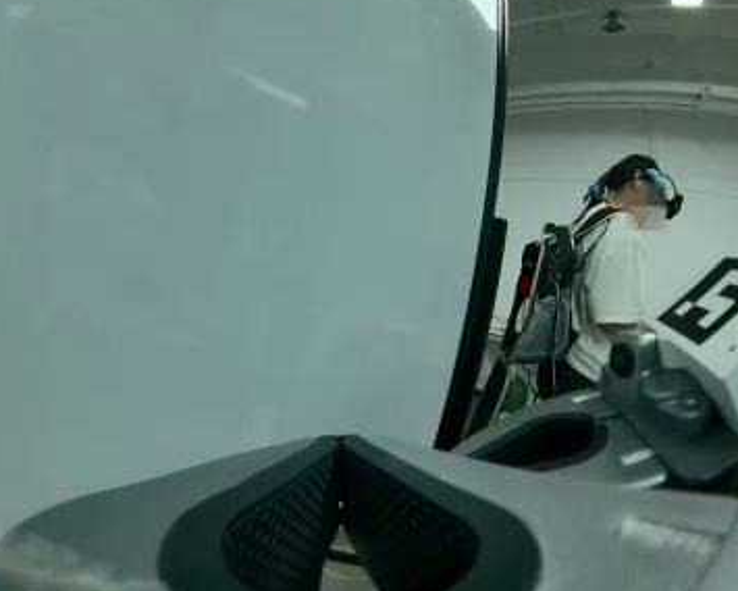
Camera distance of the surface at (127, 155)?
Depth: 9.0 centimetres.
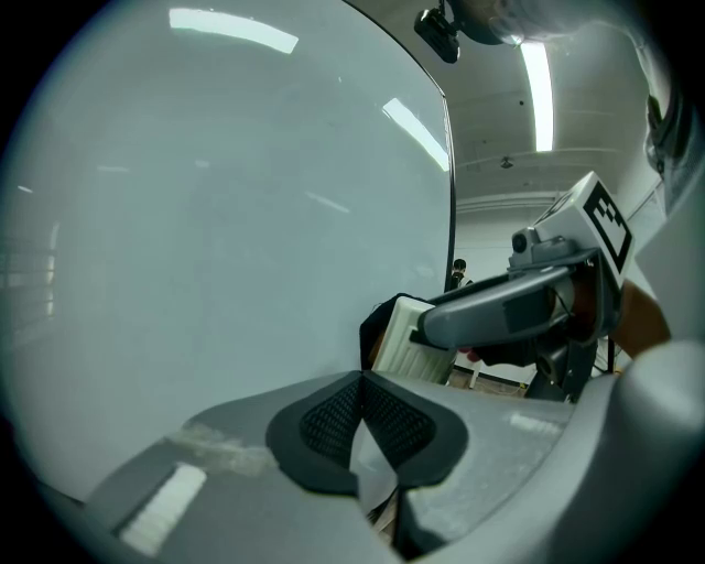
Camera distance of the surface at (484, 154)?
Depth: 182.0 centimetres.
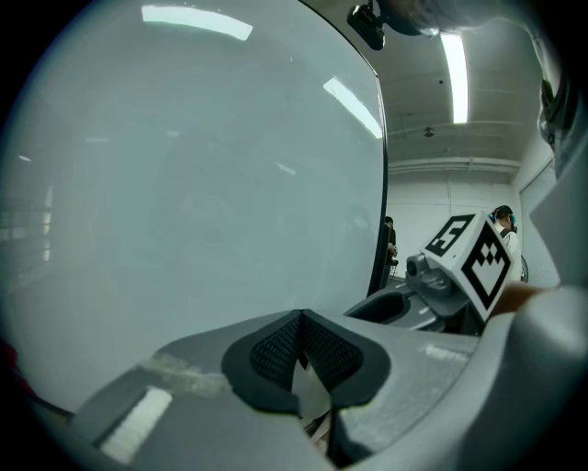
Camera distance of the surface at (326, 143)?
Depth: 17.1 centimetres.
